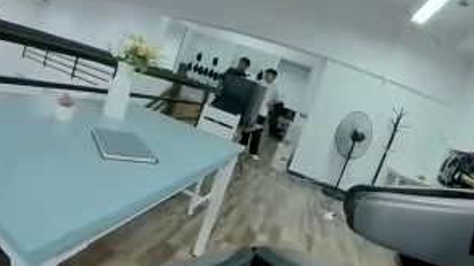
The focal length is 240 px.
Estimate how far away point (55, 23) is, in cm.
495.6
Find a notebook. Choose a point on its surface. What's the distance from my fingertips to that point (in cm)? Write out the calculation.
Where the fingertips would meet: pixel (265, 238), depth ≈ 11.0 cm
Notebook: pixel (124, 145), depth ≈ 66.6 cm
Forward = object depth - fingertip depth = 66.6 - 11.0 = 55.6 cm
Right of the fingertips ≈ -37.0 cm
Down from the fingertips ≈ 0.2 cm
Straight-line distance = sqrt(forward^2 + right^2 + down^2) = sqrt(55.6^2 + (-37.0)^2 + 0.2^2) = 66.8 cm
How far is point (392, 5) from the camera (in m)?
3.682
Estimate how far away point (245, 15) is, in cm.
418.9
